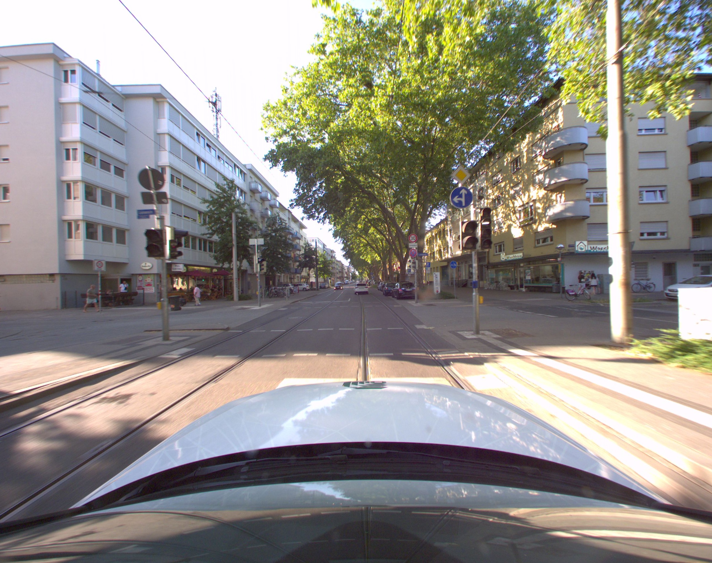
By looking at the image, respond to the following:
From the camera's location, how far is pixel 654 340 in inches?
178

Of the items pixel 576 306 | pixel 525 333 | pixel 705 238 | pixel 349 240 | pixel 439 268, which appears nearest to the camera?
pixel 525 333

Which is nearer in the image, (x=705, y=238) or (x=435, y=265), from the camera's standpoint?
(x=705, y=238)

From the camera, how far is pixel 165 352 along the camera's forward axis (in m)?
6.20

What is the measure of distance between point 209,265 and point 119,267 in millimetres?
7286

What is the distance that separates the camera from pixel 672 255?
2079 cm

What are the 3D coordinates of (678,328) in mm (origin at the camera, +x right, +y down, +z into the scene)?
(5626, 841, 4713)

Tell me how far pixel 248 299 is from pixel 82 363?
835 inches

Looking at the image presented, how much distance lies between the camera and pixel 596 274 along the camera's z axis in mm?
18945

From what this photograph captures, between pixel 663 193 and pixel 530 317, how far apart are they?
22153 mm

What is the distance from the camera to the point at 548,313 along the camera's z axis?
1121cm

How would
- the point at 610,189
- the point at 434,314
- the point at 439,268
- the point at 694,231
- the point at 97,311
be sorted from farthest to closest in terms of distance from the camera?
1. the point at 439,268
2. the point at 694,231
3. the point at 97,311
4. the point at 434,314
5. the point at 610,189

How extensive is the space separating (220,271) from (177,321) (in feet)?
61.9

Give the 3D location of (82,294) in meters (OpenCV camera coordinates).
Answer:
(-20.58, 1.06, 19.70)

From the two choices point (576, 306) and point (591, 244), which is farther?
point (591, 244)

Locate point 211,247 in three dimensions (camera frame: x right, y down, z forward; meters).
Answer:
(-13.15, -2.80, 23.41)

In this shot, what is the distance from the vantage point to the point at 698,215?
20.9 m

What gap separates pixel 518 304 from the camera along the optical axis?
591 inches

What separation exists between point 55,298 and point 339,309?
790 inches

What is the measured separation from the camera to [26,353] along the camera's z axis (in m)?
6.28

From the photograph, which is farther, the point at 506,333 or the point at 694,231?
the point at 694,231

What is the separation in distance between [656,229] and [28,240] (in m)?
45.9

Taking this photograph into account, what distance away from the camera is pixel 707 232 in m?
21.4
